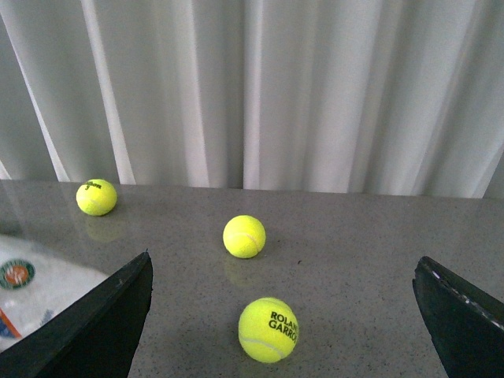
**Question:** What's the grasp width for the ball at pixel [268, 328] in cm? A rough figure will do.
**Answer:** 7 cm

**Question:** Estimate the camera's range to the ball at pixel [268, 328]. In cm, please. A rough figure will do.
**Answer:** 33 cm

